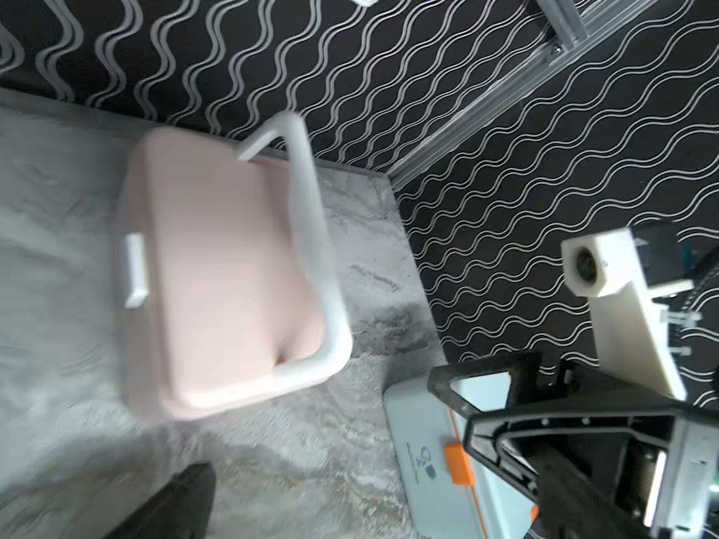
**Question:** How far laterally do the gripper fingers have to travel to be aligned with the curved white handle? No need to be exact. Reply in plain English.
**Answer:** Centering the tool tip on the curved white handle calls for a sideways translation of 66 mm left.

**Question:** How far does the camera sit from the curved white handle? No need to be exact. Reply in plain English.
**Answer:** From where the picture was taken, the curved white handle is about 283 mm away.

